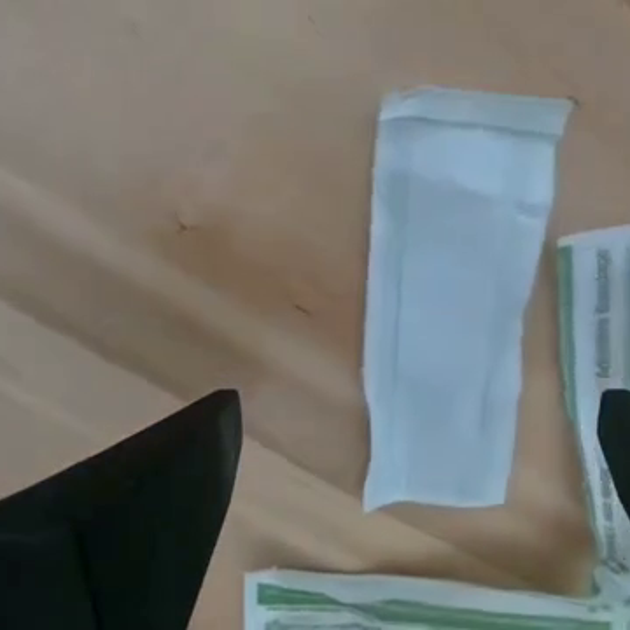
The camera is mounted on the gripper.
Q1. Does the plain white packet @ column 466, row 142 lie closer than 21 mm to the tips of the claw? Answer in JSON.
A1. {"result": false}

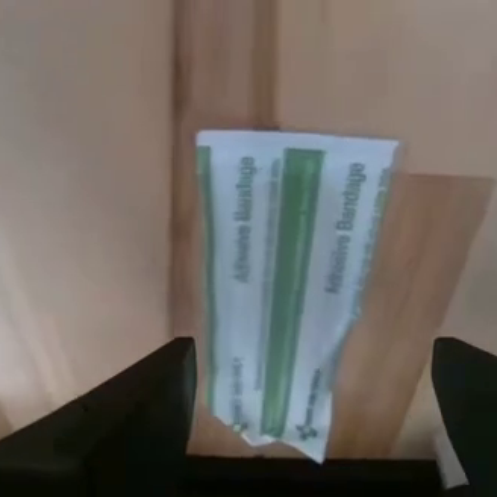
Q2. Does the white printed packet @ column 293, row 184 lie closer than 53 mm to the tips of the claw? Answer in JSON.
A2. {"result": true}

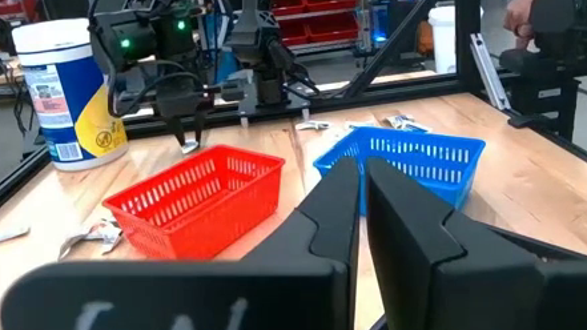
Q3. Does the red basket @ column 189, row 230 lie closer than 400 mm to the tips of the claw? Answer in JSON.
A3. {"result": true}

